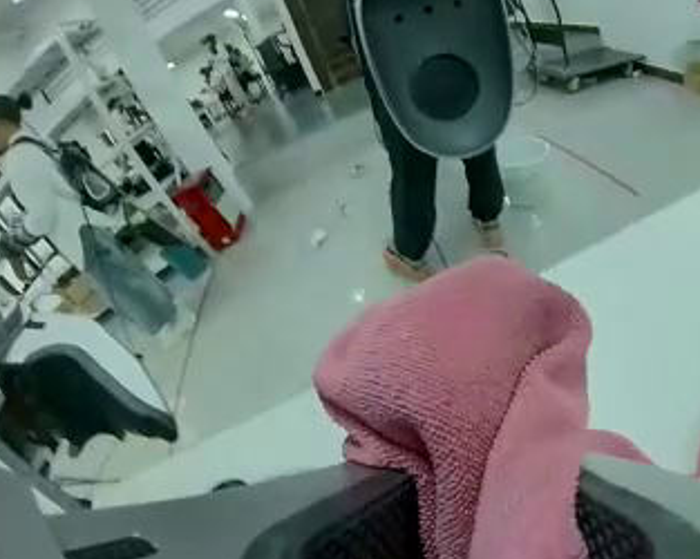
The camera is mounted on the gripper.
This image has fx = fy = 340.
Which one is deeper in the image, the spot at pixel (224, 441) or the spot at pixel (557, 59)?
The spot at pixel (557, 59).
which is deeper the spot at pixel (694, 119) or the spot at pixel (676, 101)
The spot at pixel (676, 101).
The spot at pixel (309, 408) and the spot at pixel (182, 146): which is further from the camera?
The spot at pixel (182, 146).
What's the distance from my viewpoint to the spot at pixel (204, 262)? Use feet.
8.6 feet.
